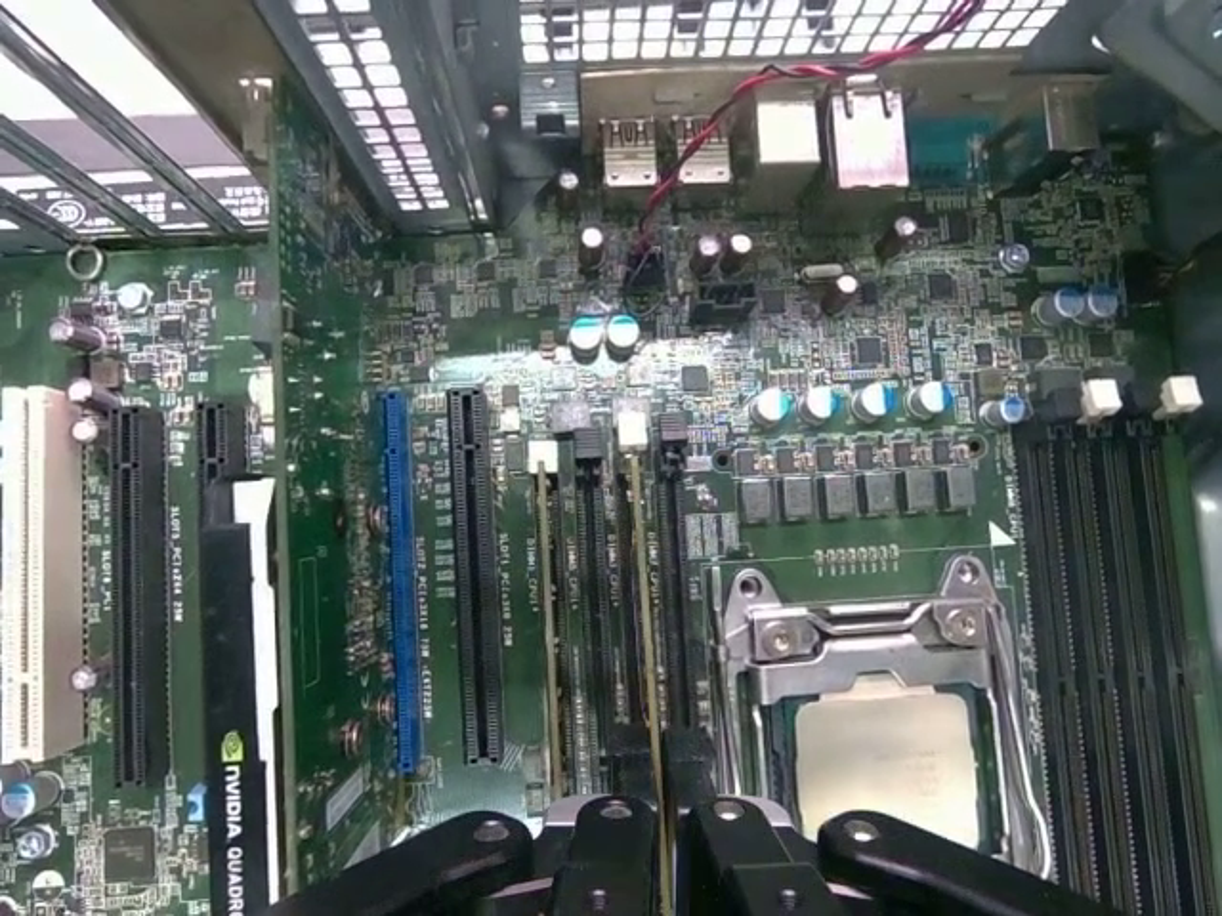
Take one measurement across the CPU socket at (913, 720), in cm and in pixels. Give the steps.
Physical size ≈ 7.5 cm
Edge pixels: (720, 732), (1023, 714)
Size in pixels = √((1023 − 720)² + (732 − 714)²) = 304 px
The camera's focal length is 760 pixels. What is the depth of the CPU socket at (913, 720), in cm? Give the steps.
Distance = focal length × physical size / size in pixels = 760 × 7.5 / 304 = 18.8 cm
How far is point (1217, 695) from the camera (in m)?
0.192
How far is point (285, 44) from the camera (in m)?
0.118
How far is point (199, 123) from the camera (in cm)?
14.0
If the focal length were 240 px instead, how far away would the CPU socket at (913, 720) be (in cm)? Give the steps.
Distance = focal length × physical size / size in pixels = 240 × 7.5 / 304 = 5.9 cm
